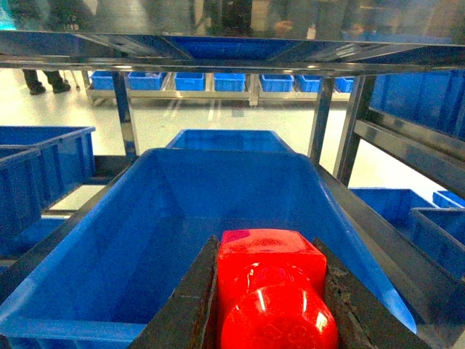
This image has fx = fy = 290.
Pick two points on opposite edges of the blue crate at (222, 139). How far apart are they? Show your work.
True size ≈ 34.3 cm
Endpoints: (174, 138), (284, 141)
Size in the image = √((284 - 174)² + (141 - 138)²) = 110 px
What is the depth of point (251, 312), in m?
0.066
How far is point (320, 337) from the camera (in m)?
0.064
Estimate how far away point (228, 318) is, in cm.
7.0
